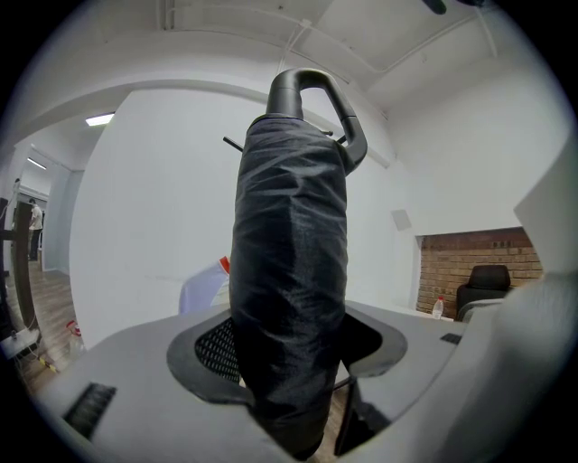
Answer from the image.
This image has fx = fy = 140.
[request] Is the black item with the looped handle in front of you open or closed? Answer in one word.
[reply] Closed
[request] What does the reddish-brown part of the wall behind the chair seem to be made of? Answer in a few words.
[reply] Brick
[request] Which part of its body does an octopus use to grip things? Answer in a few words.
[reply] Its suckered arms
[request] Along the viewing direction, how far away is the umbrella @ (289, 271) in cm? Round it. Write numbers in words.
[reply] six centimetres
[request] The spot at pixel (364, 232) or the spot at pixel (220, 197): which one is nearer the camera?
[reply] the spot at pixel (220, 197)
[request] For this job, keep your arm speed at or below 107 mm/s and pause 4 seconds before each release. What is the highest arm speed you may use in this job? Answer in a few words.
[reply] 107 mm/s
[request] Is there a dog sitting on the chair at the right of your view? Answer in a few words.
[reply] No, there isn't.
